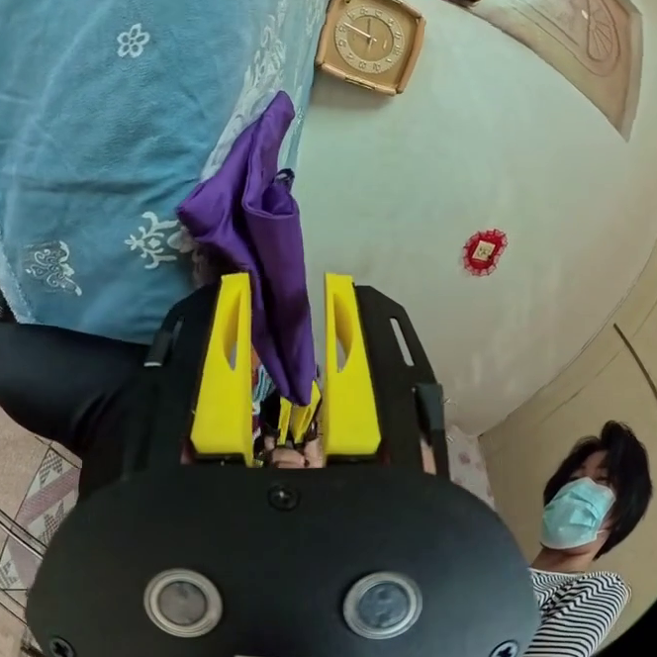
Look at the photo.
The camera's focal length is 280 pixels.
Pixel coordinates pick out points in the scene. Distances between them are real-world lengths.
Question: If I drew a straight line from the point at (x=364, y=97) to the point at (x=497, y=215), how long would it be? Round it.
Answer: Roughly 88 cm.

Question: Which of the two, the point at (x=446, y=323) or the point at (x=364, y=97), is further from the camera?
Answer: The point at (x=446, y=323).

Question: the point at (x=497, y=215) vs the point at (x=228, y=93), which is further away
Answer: The point at (x=497, y=215).

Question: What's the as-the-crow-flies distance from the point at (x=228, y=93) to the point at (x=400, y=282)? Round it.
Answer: Roughly 145 cm.

